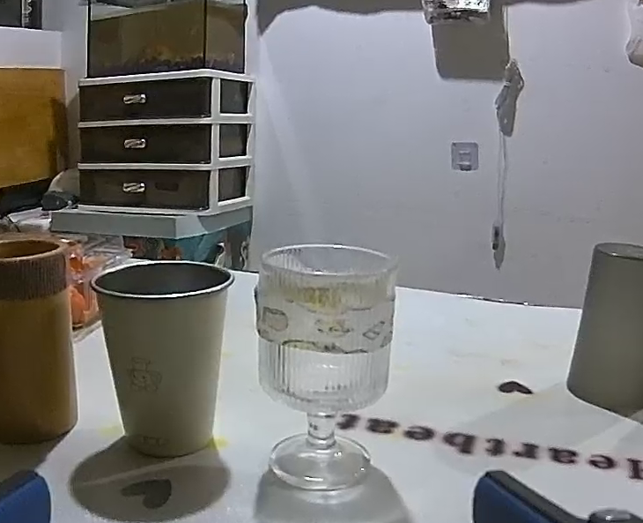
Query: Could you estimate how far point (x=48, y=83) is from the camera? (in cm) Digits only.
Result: 154.9
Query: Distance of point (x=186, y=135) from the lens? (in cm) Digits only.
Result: 126.4
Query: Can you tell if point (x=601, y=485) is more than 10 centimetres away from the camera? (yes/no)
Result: Yes.
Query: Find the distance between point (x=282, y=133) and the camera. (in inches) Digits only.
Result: 56.1
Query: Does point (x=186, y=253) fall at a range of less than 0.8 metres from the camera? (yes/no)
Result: No.
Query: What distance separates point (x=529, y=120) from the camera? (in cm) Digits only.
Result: 123.3
